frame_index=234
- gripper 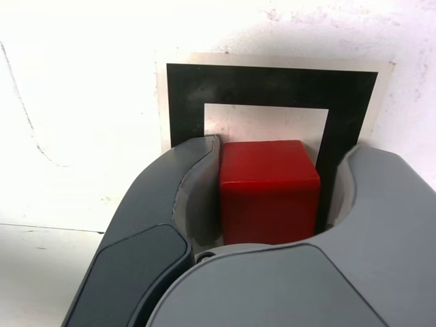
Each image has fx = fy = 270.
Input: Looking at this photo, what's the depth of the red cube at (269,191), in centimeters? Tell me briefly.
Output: 10.6 centimetres, roughly.
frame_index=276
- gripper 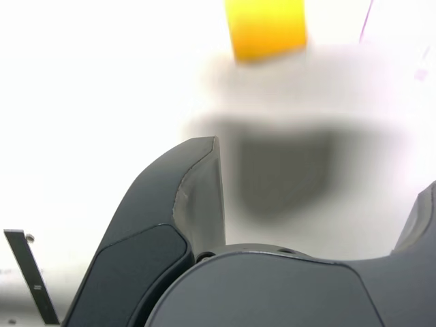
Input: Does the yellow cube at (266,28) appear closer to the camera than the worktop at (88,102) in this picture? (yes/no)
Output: yes
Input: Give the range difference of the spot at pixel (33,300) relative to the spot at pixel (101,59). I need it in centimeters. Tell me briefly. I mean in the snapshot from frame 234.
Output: It's 9.9 centimetres farther away.
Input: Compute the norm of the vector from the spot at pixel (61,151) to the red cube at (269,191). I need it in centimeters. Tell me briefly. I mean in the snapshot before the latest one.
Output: approx 12.1 centimetres
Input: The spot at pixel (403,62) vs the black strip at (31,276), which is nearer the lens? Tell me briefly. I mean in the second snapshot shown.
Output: It's the spot at pixel (403,62).
